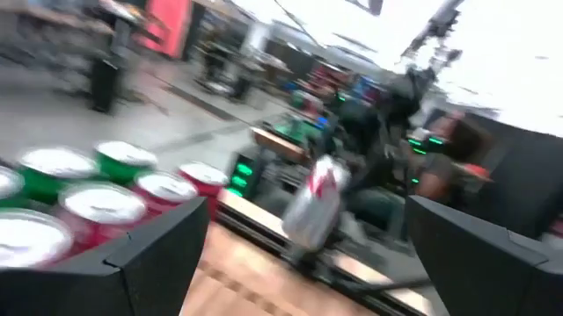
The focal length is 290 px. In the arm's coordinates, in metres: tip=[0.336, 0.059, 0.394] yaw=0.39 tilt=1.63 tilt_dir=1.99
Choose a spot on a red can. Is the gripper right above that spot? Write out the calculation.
Red can: at (209, 180)
Going straight down, the gripper lands: below the image
Offset right in the image ≈ -0.066 m
Offset up in the image ≈ 0.224 m
Image right, in the arm's axes = (cos(yaw), sin(yaw)) = (cos(0.39), sin(0.39)) = (0.925, 0.380)
Image up, in the arm's axes = (-sin(yaw), cos(yaw)) = (-0.380, 0.925)
Move = offset right × image right + offset up × image up = -0.066 × (0.925, 0.380) + 0.224 × (-0.380, 0.925) = (-0.146, 0.182) m
New position = tip + move = (0.336, 0.059) + (-0.146, 0.182) = (0.190, 0.241) m
Distance to move = √((-0.146)² + 0.182²) = 0.233 m
Lined up (within 0.02 m)? 0.233 ≥ 0.02, so no
